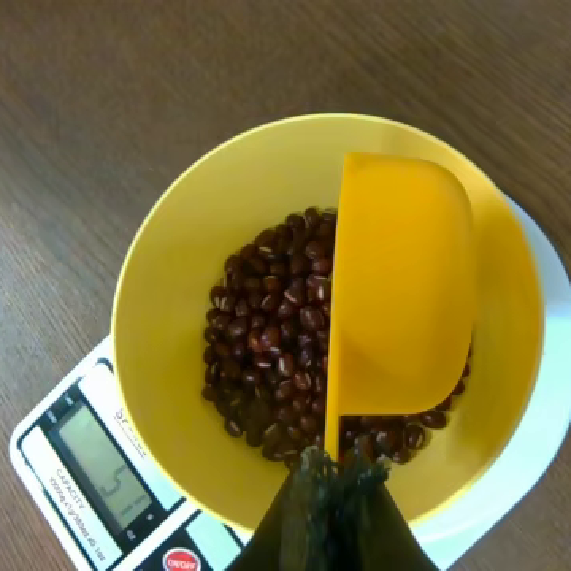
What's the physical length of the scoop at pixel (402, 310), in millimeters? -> 57 mm
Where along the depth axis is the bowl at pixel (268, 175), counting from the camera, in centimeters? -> 17.1 cm
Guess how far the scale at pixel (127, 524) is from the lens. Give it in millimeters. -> 198 mm
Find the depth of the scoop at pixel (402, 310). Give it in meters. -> 0.106 m
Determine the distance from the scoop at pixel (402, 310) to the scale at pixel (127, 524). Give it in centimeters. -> 15.9 cm
